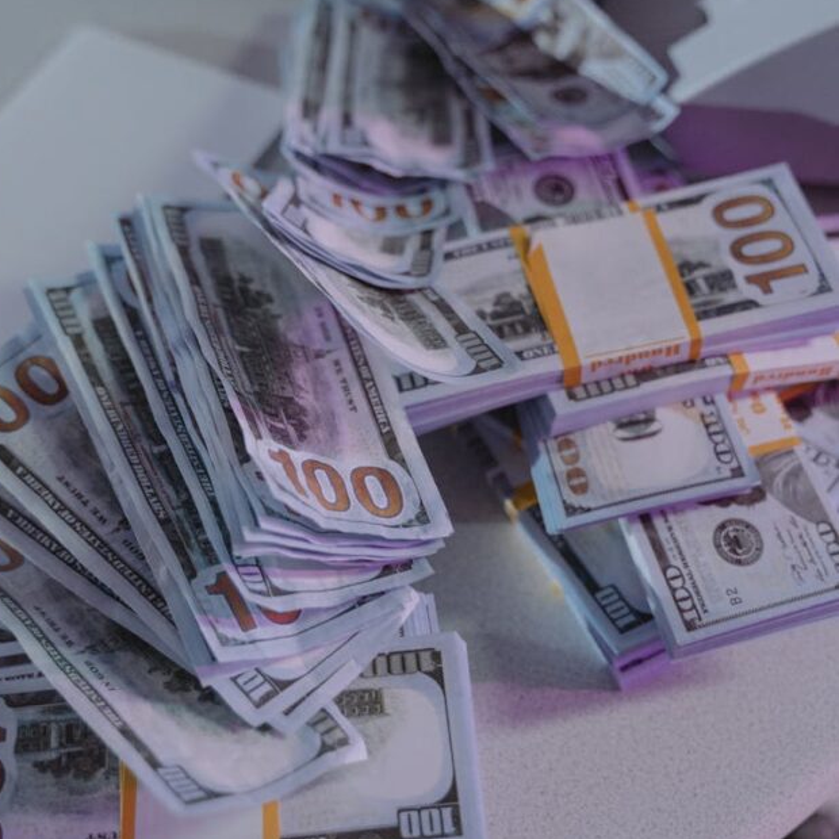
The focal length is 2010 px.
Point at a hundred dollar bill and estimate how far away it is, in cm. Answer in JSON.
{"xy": [186, 539], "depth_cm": 60.7}
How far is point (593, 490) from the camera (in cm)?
62.5
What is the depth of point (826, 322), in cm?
64.3
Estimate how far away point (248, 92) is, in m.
0.773
